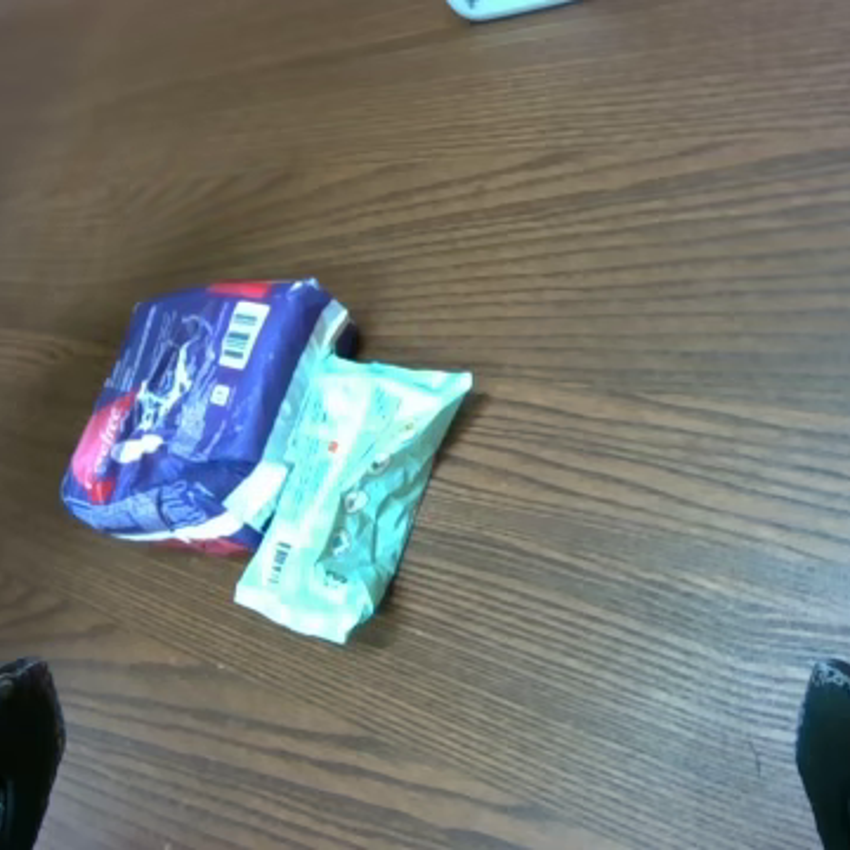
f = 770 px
<question>Euclidean distance, fingertips → the teal packet @ (376, 414)? In centimeters, please.</question>
<answer>24.3</answer>
<question>The purple packet @ (178, 471) within 19 centimeters of the fingers' ends?</question>
<answer>no</answer>
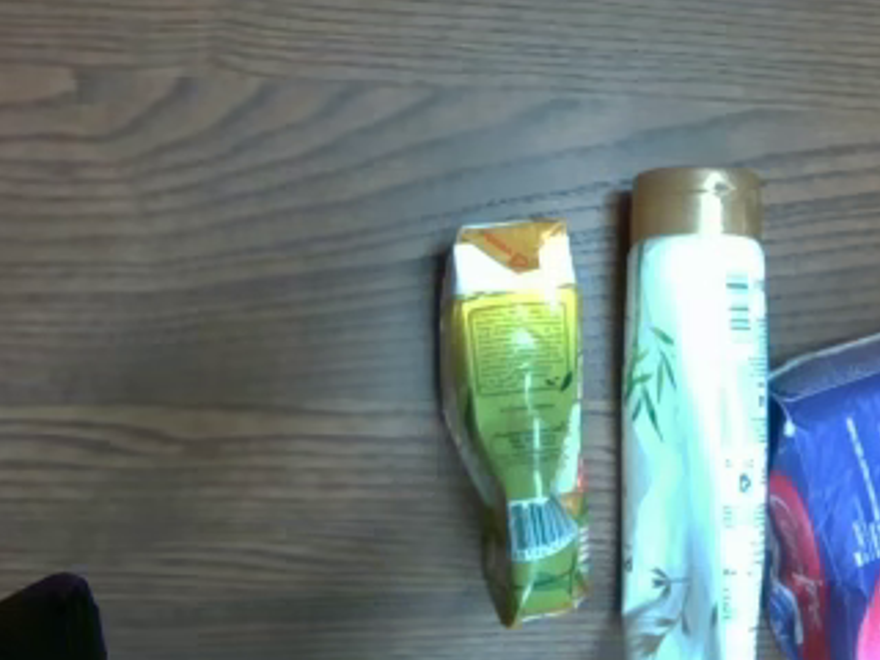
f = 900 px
<question>Euclidean distance, fingertips → the white bottle @ (694, 339)? In centimeters, please.</question>
<answer>21.9</answer>
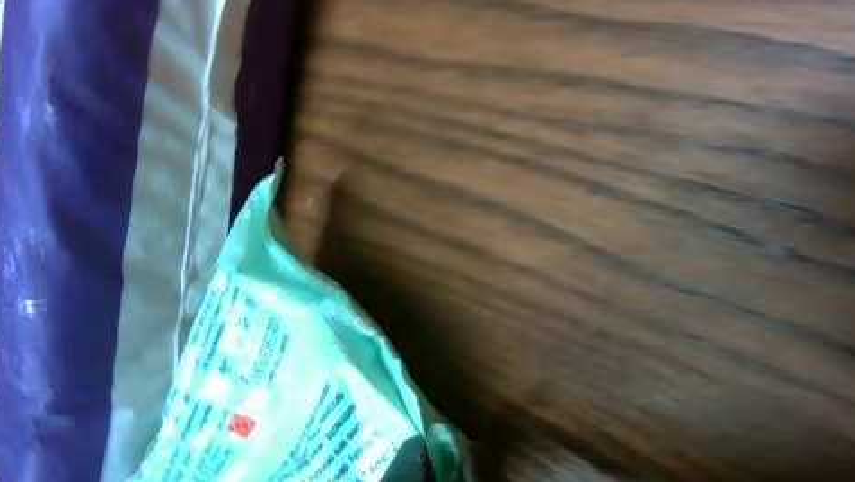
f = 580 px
<question>Euclidean distance, fingertips → the purple bag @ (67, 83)? In centimeters, please.</question>
<answer>9.1</answer>
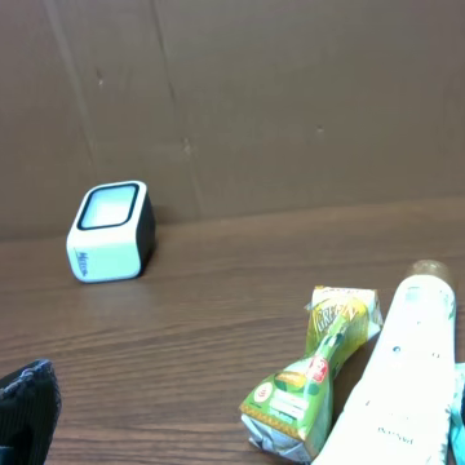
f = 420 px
<question>Euclidean distance, fingertips → the white tube? In centimeters, please.</question>
<answer>19.5</answer>
